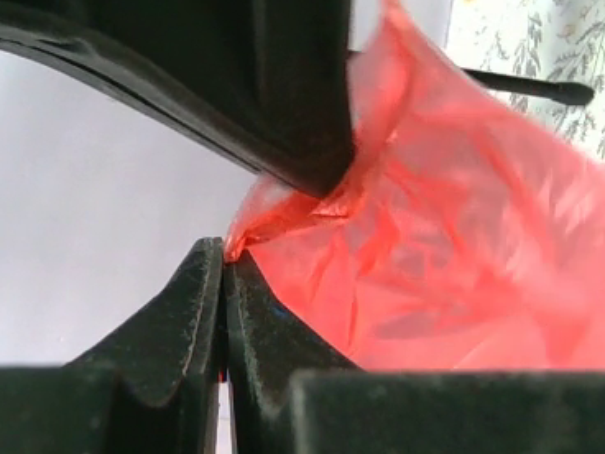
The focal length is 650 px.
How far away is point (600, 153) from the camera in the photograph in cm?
49.9

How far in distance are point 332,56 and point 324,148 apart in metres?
0.02

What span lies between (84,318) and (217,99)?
55.5cm

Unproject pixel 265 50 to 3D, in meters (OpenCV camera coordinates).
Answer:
(-0.007, -0.032, 0.117)

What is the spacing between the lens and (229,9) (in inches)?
4.25

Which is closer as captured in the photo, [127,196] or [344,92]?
[344,92]

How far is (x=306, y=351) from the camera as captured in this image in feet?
0.28

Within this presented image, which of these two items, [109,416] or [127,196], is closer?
[109,416]

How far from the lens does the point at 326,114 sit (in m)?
0.13

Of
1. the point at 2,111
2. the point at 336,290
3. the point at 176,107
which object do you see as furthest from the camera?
the point at 2,111

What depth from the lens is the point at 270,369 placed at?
3.06 inches

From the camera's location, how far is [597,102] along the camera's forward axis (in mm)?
509

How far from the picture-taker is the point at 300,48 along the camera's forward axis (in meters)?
0.12

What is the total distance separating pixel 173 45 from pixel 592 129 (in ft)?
1.56

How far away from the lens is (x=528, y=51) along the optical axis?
593 mm

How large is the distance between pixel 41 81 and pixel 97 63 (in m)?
0.56

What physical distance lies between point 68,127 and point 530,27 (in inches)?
17.51

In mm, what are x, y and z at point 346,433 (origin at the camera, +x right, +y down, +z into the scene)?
(2, 10, 33)

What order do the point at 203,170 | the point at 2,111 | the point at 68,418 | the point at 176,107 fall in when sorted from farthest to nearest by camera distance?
the point at 203,170, the point at 2,111, the point at 176,107, the point at 68,418

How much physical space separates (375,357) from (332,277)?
23mm

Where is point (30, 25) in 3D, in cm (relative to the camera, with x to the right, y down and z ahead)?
(-3.7, -2.7, 8.2)

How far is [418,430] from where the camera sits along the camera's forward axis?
3.4 centimetres
